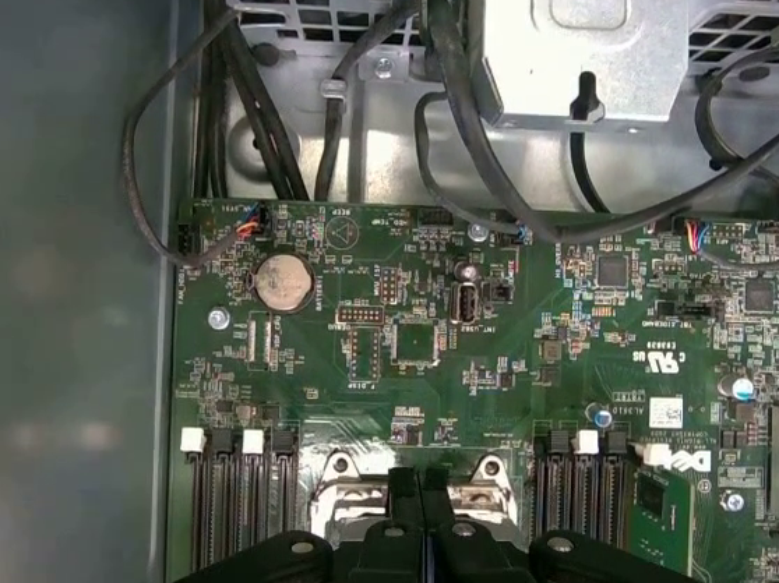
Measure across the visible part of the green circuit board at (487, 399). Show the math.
True size ~ 22.5 cm
Endpoints: (173, 387), (769, 411)
Size in pixels = sqrt((769 - 173)**2 + (411 - 387)**2) = 596 px
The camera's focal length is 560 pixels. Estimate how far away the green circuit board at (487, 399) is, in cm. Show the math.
Depth = focal length * true size / size in pixels = 560 * 22.5 / 596 = 21.1 cm
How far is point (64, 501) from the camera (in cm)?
13.6
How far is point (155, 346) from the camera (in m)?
0.193
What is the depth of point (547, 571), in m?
0.104
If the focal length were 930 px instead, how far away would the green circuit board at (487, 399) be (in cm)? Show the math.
Depth = focal length * true size / size in pixels = 930 * 22.5 / 596 = 35.1 cm
